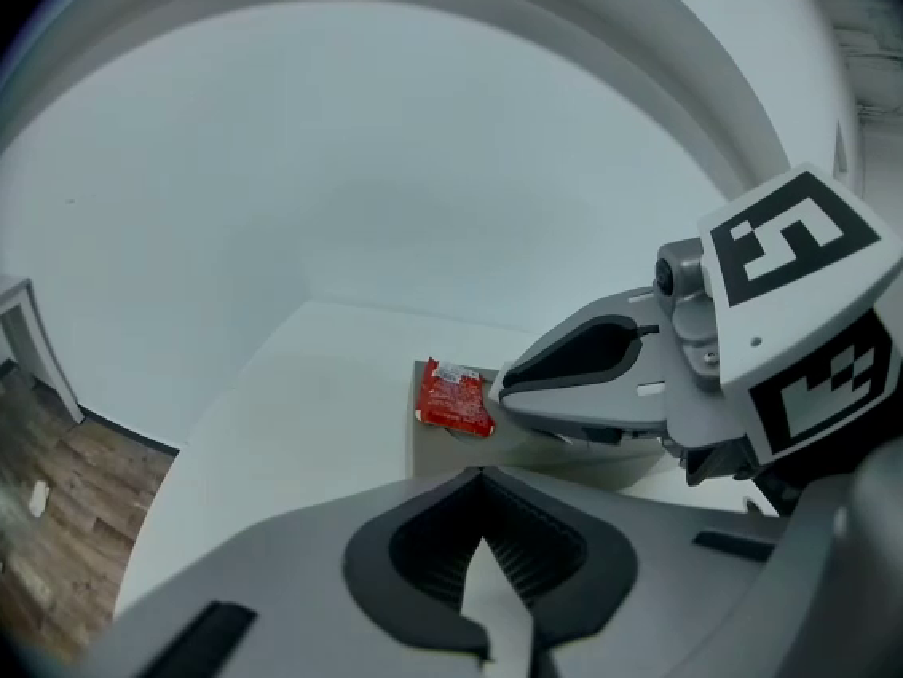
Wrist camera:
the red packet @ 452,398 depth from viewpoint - 7 inches
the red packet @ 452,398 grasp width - 2 inches
